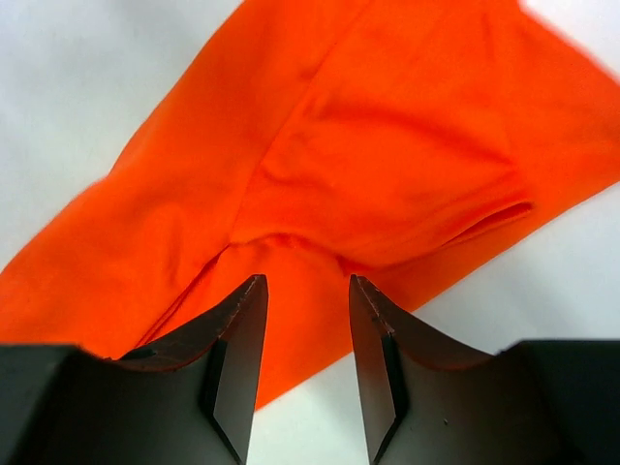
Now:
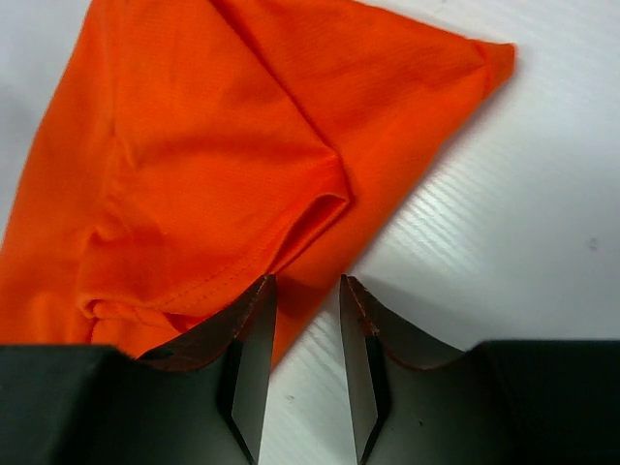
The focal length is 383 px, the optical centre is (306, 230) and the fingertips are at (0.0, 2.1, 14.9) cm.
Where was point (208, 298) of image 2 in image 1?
[385, 253]
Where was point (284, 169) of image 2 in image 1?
[467, 164]
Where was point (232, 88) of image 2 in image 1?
[464, 86]
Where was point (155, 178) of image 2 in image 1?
[340, 134]
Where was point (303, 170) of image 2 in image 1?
[485, 172]
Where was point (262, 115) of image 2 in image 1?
[477, 117]
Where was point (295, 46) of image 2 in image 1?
[528, 71]
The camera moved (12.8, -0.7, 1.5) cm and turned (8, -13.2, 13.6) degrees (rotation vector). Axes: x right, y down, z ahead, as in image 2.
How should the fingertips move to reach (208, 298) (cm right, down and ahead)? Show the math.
In image 1: (385, 253)
Lens distortion: small
Corrected for the turn = (385, 253) rotated by (-8, 13.2, -13.6) degrees = (495, 279)
Disparity in x = 495 - 208 = 287 px
Pixels from centre = 495 - 306 = 189 px
Depth = (focal length · move right - pixels from centre · move ahead) / disparity = (383 · 12.8 - 189 · 1.5) / 287 = (4902.4 - 283.5) / 287 = 4618.9 / 287 = 16.1 cm
Right of the camera = (x - centre x) · depth / focal length = (208 - 306) · 16.1 / 383 = -4.1 cm
Down from the camera = (y - centre y) · depth / focal length = (298 - 230) · 16.1 / 383 = 2.9 cm
Offset = (right, down, depth) - fingertips = (-4.1, 2.9, 16.1) - (0.0, 2.1, 14.9) = (-4.1, 0.8, 1.2) cm
Would closing now pinch that exact spot? maybe
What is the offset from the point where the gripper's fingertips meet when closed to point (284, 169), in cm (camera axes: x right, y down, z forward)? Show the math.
In image 1: (467, 164)
Lens distortion: small
Corrected for the turn = (467, 164) rotated by (-8, 13.2, -13.6) degrees = (561, 162)
Disparity in x = 561 - 284 = 277 px
Pixels from centre = 561 - 306 = 255 px
Depth = (focal length · move right - pixels from centre · move ahead) / disparity = (383 · 12.8 - 255 · 1.5) / 277 = (4902.4 - 382.5) / 277 = 4519.9 / 277 = 16.3 cm
Right of the camera = (x - centre x) · depth / focal length = (284 - 306) · 16.3 / 383 = -0.9 cm
Down from the camera = (y - centre y) · depth / focal length = (169 - 230) · 16.3 / 383 = -2.6 cm
Offset = (right, down, depth) - fingertips = (-0.9, -2.6, 16.3) - (0.0, 2.1, 14.9) = (-0.9, -4.7, 1.4) cm
Would closing now pinch that exact spot? no
